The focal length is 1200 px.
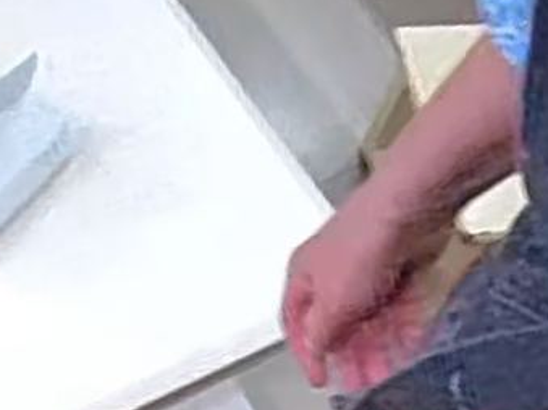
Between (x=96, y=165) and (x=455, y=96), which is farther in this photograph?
(x=96, y=165)

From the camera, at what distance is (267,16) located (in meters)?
1.911

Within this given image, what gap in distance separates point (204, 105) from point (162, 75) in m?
0.048

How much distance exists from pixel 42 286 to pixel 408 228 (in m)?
0.386

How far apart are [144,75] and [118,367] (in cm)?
27.0

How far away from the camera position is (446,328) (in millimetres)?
525

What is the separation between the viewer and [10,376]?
33.72 inches

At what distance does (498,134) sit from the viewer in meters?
0.559

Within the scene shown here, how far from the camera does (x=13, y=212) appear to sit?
90.7 cm

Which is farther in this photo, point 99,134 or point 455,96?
point 99,134

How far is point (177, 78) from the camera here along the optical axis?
1.018 m

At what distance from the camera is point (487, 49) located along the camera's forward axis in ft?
1.757

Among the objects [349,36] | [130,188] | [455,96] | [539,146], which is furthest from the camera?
[349,36]

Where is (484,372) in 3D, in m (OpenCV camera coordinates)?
(0.070, 0.056, 0.426)

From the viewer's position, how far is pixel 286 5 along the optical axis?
6.273 ft

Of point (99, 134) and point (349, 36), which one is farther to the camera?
point (349, 36)

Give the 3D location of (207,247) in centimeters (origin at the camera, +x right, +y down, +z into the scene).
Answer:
(-5.2, 3.3, 93.8)

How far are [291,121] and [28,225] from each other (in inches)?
41.07

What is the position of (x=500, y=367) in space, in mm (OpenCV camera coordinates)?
(74, 54, 420)

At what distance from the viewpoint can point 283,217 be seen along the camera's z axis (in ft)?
3.135

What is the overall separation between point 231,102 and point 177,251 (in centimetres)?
14.6

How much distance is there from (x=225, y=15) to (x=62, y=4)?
0.873m

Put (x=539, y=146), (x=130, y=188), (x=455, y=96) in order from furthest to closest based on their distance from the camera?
(x=130, y=188) → (x=455, y=96) → (x=539, y=146)
